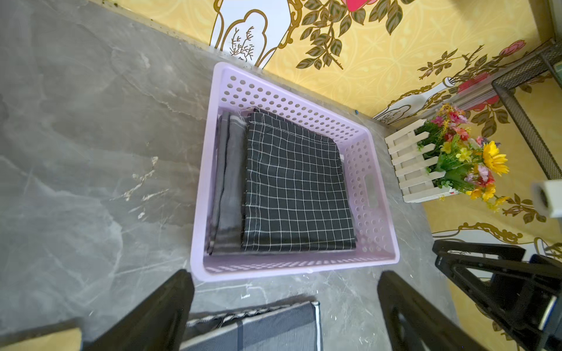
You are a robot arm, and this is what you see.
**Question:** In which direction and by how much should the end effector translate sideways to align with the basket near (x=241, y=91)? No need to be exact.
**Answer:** It's 0.07 m to the left.

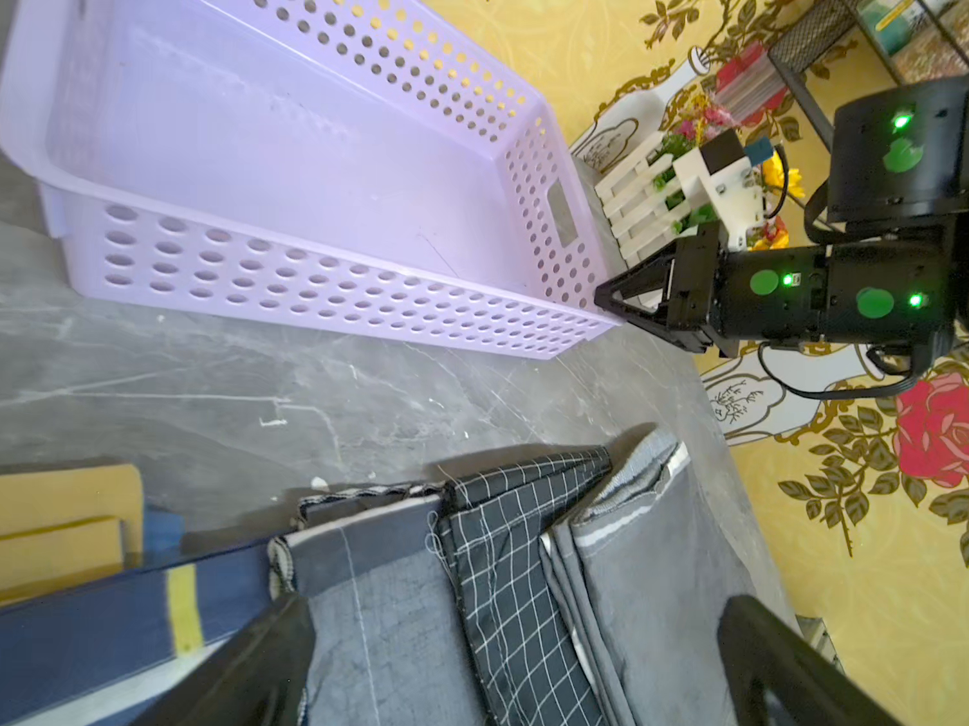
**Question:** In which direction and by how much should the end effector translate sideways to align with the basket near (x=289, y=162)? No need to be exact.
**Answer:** It's 0.15 m to the left.

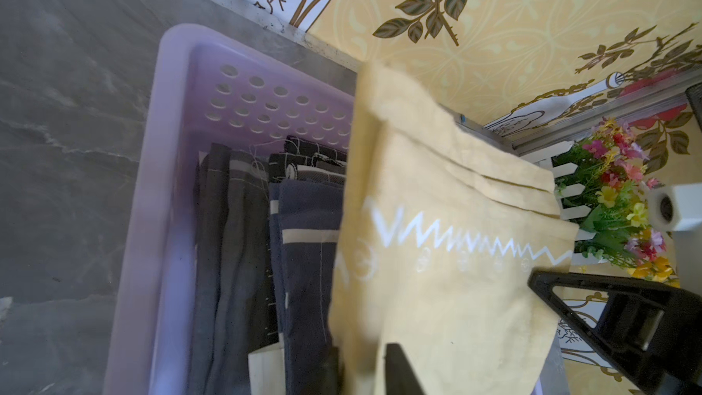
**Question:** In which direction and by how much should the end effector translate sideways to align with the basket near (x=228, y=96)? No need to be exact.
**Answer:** It's 0.08 m to the left.

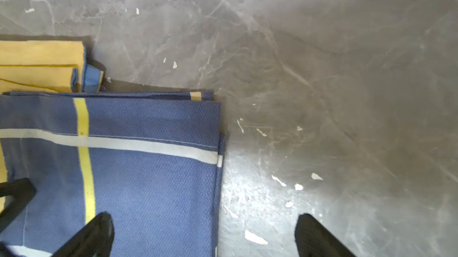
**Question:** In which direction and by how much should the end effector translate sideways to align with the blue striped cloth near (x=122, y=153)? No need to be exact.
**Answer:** It's 0.06 m to the left.

